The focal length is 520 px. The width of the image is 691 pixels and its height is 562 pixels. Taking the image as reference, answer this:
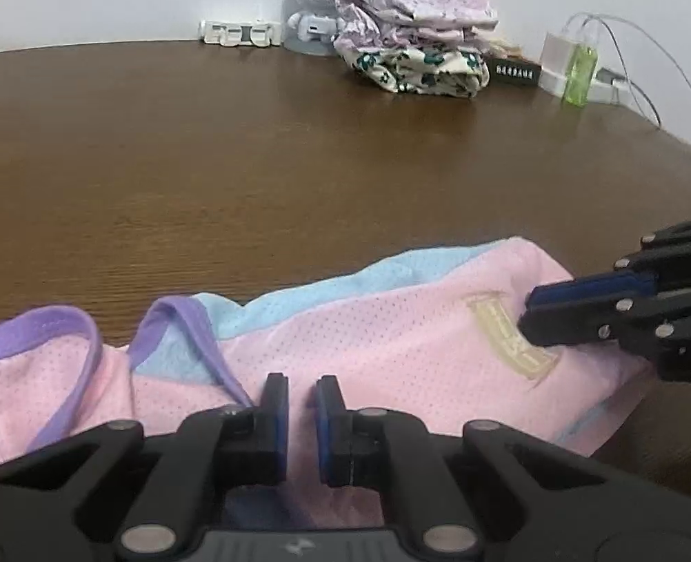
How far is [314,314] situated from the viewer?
0.606ft

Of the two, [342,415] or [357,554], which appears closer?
[357,554]

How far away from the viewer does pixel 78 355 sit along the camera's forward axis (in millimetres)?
147

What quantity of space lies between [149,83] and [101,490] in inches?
18.28

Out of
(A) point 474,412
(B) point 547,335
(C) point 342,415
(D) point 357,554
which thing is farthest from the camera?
(B) point 547,335

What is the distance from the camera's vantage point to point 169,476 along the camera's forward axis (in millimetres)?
74

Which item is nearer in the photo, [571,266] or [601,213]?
[571,266]

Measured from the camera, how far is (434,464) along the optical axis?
0.273 feet

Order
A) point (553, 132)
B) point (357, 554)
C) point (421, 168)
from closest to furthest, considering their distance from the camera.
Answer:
point (357, 554) → point (421, 168) → point (553, 132)

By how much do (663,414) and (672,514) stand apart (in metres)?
0.181

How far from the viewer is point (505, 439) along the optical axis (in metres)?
0.092

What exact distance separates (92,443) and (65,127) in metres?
0.346

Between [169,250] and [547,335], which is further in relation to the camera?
[169,250]

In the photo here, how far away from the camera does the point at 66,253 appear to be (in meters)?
0.225

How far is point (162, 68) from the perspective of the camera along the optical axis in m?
0.486

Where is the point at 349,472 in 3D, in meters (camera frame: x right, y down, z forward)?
(0.001, 0.040, 0.102)

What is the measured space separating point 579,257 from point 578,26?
1.931ft

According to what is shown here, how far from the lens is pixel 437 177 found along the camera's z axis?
1.183 feet

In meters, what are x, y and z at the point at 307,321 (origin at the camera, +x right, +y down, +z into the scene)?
(-0.014, 0.014, 0.183)

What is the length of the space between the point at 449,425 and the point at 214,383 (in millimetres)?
80

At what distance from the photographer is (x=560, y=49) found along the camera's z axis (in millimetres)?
663

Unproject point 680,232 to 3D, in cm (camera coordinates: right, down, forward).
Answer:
(16.3, -2.2, 21.0)

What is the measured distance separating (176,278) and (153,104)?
24.3 cm
